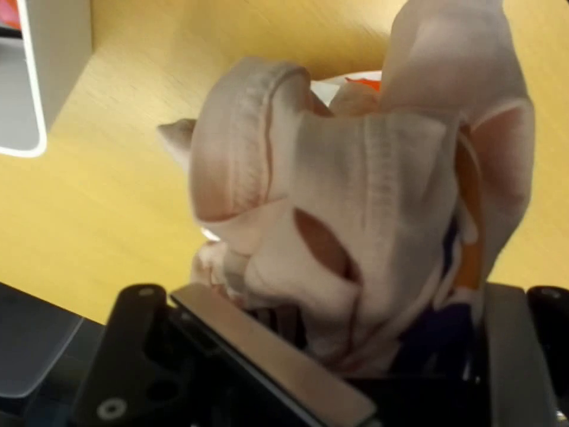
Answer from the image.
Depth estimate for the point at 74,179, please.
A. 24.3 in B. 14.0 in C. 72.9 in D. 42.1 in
A

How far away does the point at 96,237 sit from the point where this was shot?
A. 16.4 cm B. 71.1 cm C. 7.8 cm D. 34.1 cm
B

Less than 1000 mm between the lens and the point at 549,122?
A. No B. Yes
B

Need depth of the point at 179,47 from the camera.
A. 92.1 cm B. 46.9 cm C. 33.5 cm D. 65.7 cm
B

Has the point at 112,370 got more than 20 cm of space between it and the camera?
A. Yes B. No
B

